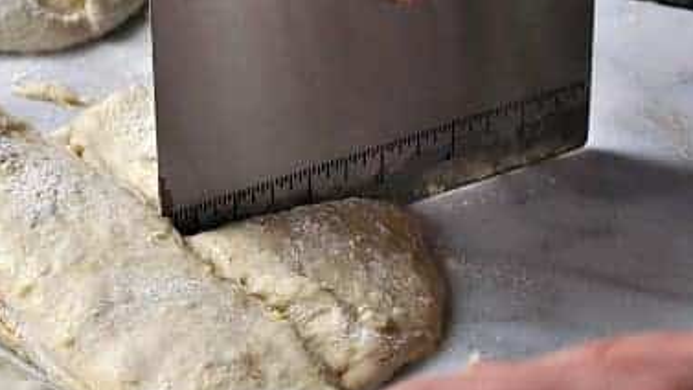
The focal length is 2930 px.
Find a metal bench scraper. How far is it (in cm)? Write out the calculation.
Pixel: (344, 46)
Edge pixels: (153, 32), (590, 61)
Apparent span = √((590 - 153)² + (61 - 32)²) = 438 px
Real span ≈ 14.1 cm
Depth = focal length × real span / apparent span = 2930 × 14.1 / 438 = 94.3 cm
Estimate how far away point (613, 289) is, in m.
0.94
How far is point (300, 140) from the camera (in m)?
0.95
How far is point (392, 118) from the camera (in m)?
0.96
